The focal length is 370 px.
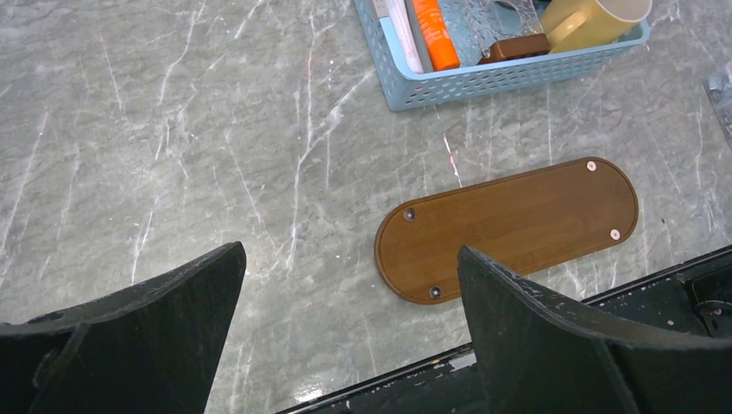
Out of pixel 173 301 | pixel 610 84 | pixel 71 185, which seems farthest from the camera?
pixel 610 84

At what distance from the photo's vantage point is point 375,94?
0.41 meters

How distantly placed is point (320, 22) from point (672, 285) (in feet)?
1.66

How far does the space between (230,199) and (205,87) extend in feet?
0.39

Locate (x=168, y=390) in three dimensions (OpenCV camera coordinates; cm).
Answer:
(-5.0, 4.6, 9.3)

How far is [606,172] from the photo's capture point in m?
0.41

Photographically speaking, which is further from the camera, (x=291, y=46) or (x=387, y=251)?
(x=291, y=46)

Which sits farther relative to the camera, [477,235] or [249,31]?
[249,31]

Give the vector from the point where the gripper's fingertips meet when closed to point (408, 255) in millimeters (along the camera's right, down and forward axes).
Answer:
(47, 26, 200)

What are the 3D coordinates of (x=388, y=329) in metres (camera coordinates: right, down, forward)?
(0.023, 0.116, 0.358)

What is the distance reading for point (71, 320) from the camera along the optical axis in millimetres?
73

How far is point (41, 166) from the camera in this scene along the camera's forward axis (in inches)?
12.85

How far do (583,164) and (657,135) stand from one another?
15.7 cm

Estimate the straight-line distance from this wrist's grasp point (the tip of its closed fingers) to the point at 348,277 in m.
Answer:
0.22

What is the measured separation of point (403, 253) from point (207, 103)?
0.793ft

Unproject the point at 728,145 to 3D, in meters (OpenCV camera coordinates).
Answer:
(0.491, -0.086, 0.498)

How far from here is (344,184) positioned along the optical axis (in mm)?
379

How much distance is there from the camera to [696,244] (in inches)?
17.84

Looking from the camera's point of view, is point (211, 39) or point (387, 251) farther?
point (211, 39)

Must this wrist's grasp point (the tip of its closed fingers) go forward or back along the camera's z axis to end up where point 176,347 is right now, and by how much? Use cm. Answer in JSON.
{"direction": "back", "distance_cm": 5.3}

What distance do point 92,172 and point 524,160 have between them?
1.446 feet

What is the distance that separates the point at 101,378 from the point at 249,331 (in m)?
0.28

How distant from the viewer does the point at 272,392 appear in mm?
327

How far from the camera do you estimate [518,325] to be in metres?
0.09

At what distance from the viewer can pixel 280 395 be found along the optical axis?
0.33 meters

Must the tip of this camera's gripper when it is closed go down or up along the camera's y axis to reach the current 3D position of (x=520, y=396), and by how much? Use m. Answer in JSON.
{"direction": "down", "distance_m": 0.028}

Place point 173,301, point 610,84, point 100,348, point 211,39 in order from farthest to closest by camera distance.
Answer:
point 610,84 → point 211,39 → point 173,301 → point 100,348
